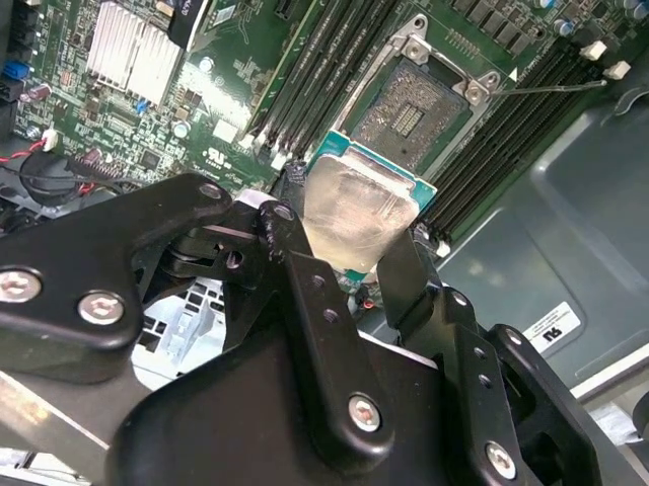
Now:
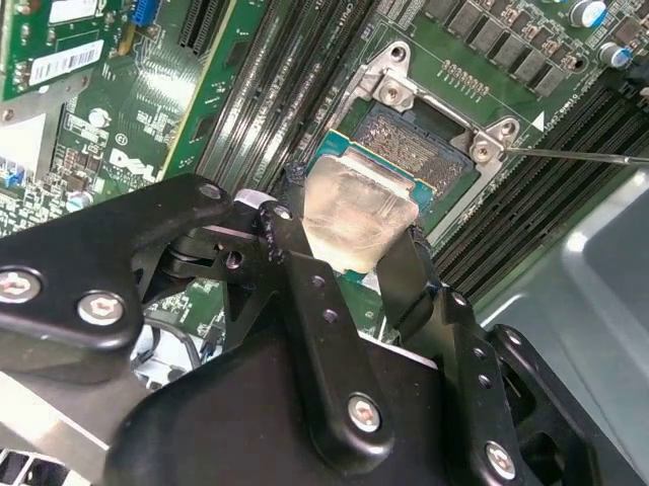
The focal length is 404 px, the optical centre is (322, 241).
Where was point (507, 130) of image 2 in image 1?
[491, 80]
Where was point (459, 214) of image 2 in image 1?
[457, 144]
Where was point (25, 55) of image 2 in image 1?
[217, 8]
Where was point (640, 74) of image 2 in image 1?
[577, 39]
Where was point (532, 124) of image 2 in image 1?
[509, 76]
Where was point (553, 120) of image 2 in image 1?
[523, 74]
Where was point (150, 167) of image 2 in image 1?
[237, 103]
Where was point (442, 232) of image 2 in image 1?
[444, 158]
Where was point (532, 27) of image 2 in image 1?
[509, 7]
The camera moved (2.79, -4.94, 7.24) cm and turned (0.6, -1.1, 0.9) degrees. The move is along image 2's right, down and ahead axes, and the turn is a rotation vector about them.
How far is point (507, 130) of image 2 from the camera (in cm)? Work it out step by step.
Match in image 1: (491, 80)
Lens distortion: small
With the camera's turn undone = (491, 80) rotated by (-0.6, 1.1, -0.9) degrees = (497, 81)
Parallax in y = 81 - 130 = -49 px
Pixels from centre = 81 - 241 = -160 px
Depth = (focal length × move down - pixels from centre × move ahead) / parallax = (404 × (-4.94) - (-160) × 7.24) / (-49) = (-1995.76 - (-1158.4)) / (-49) = -837.36 / (-49) = 17.1 cm
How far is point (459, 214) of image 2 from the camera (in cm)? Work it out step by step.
Match in image 1: (457, 144)
Lens distortion: small
With the camera's turn undone = (457, 144) rotated by (-0.6, 1.1, -0.9) degrees = (464, 146)
Parallax in y = 146 - 214 = -68 px
Pixels from centre = 146 - 241 = -95 px
Depth = (focal length × move down - pixels from centre × move ahead) / parallax = (404 × (-4.94) - (-95) × 7.24) / (-68) = (-1995.76 - (-687.8)) / (-68) = -1307.96 / (-68) = 19.2 cm
